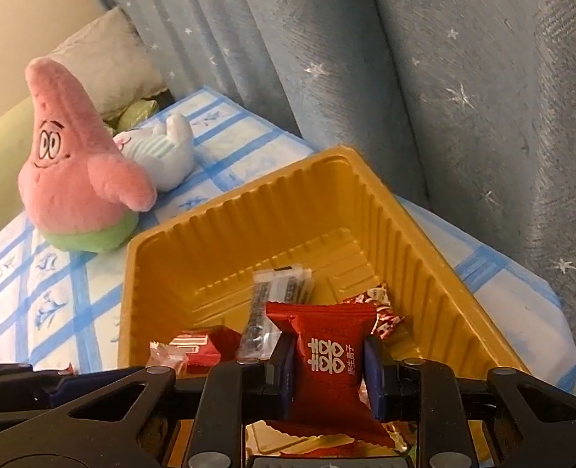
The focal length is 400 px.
Distance of pixel (364,333) relative to pixel (363,32)?
[A] 0.555 metres [B] 0.314 metres

[B] 0.314 metres

Less than 0.2 metres from the camera: is that where pixel (259,4) is?
[A] Yes [B] No

[B] No

depth of pixel (542,152)
[A] 0.231 metres [B] 0.326 metres

[A] 0.231 metres

What distance separates pixel (348,213) from the camera?
[A] 0.347 metres [B] 0.665 metres [C] 0.095 metres [D] 0.182 metres

[A] 0.347 metres

